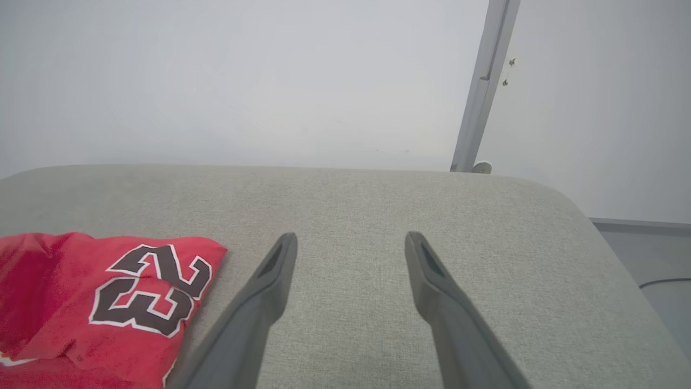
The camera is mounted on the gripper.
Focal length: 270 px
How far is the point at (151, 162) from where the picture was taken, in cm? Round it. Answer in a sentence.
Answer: From where the picture was taken, the point at (151, 162) is about 67 centimetres away.
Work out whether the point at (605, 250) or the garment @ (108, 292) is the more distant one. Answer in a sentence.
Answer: Ranking the point at (605, 250) and the garment @ (108, 292) by depth, the farther comes out as the point at (605, 250).
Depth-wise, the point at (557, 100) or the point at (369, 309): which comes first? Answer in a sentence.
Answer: Of the point at (369, 309) and the point at (557, 100), the one nearer the lens is the point at (369, 309).
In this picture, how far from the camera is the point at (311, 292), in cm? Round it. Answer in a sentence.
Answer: The depth of the point at (311, 292) is 26 centimetres.
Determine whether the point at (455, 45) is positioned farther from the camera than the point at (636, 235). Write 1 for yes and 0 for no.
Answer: 0
